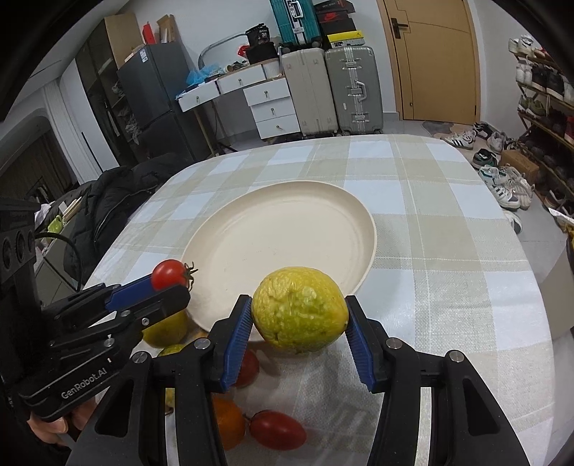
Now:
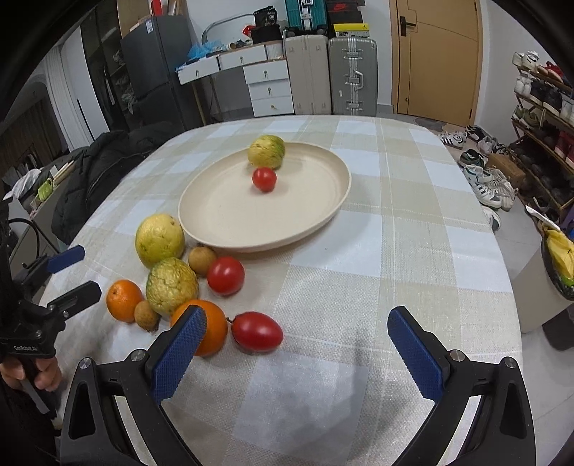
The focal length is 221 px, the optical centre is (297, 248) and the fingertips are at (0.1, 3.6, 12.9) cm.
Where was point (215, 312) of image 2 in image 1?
[231, 410]
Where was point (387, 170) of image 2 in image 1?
[412, 204]
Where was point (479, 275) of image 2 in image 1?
[518, 329]
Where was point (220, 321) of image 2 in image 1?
[236, 419]
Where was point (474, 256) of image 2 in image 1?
[512, 305]
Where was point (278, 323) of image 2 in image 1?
[300, 421]
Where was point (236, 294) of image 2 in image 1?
[252, 382]
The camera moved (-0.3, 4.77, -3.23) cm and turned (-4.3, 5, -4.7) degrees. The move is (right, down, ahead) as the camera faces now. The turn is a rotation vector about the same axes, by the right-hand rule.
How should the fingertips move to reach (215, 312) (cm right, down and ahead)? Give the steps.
In image 1: (231, 410)
Lens distortion: too large to triangulate
Depth by eye ≈ 13.8 cm
Right of the camera ≈ -5.5 cm
Down from the camera ≈ 4.3 cm
Offset = (right, down, depth) - fingertips = (-5.5, 4.3, 13.8) - (0.1, 3.6, 12.9) = (-5.6, 0.7, 0.9) cm
Would closing now pinch that exact spot? no
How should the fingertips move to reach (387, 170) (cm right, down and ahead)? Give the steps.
In image 1: (412, 204)
Lens distortion: too large to triangulate
Depth by eye ≈ 26.8 cm
Right of the camera ≈ 12.2 cm
Down from the camera ≈ -10.5 cm
Offset = (right, down, depth) - fingertips = (12.2, -10.5, 26.8) - (0.1, 3.6, 12.9) = (12.1, -14.1, 13.9) cm
Would closing now pinch that exact spot? no
